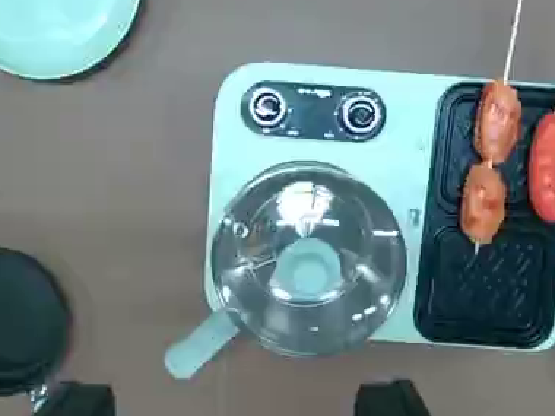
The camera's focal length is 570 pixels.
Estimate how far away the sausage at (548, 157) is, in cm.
52.7
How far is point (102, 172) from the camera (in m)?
0.60
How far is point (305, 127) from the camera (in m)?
0.53
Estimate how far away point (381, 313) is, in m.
0.47
